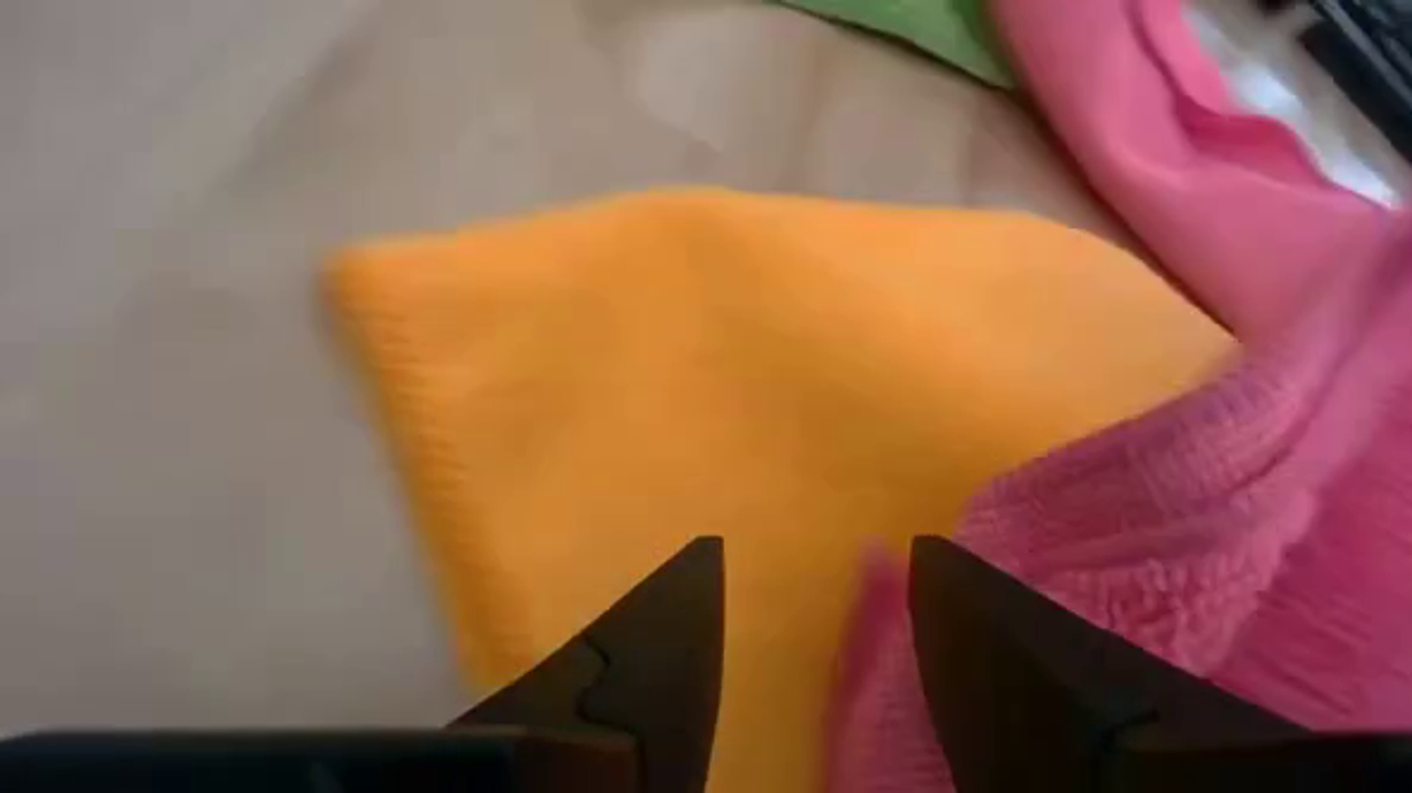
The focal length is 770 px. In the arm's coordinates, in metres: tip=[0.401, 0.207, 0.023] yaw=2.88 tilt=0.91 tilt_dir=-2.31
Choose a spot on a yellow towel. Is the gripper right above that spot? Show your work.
Yellow towel: at (679, 365)
Spot straight below the gripper: (715, 606)
Gap right in the image ≈ -0.012 m
Gap up in the image ≈ 0.042 m
Image right, in the arm's axes = (cos(yaw), sin(yaw)) = (cos(2.88), sin(2.88)) = (-0.966, 0.259)
Image up, in the arm's axes = (-sin(yaw), cos(yaw)) = (-0.259, -0.966)
Move = gap right × image right + gap up × image up = -0.012 × (-0.966, 0.259) + 0.042 × (-0.259, -0.966) = (0.001, -0.044) m
Target = tip + move = (0.401, 0.207) + (0.001, -0.044) = (0.402, 0.163) m
Length of the move = √(0.001² + (-0.044)²) = 0.044 m
Lined up (within 0.02 m)? 0.044 ≥ 0.02, so no
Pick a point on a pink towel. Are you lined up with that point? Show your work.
Pink towel: at (1203, 175)
Spot straight below the gripper: (715, 606)
Gap right in the image ≈ 0.177 m
Gap up in the image ≈ 0.165 m
Image right, in the arm's axes = (cos(yaw), sin(yaw)) = (cos(2.88), sin(2.88)) = (-0.966, 0.259)
Image up, in the arm's axes = (-sin(yaw), cos(yaw)) = (-0.259, -0.966)
Move = gap right × image right + gap up × image up = 0.177 × (-0.966, 0.259) + 0.165 × (-0.259, -0.966) = (-0.214, -0.114) m
Target = tip + move = (0.401, 0.207) + (-0.214, -0.114) = (0.187, 0.093) m
Length of the move = √((-0.214)² + (-0.114)²) = 0.242 m
Lined up (within 0.02 m)? 0.242 ≥ 0.02, so no
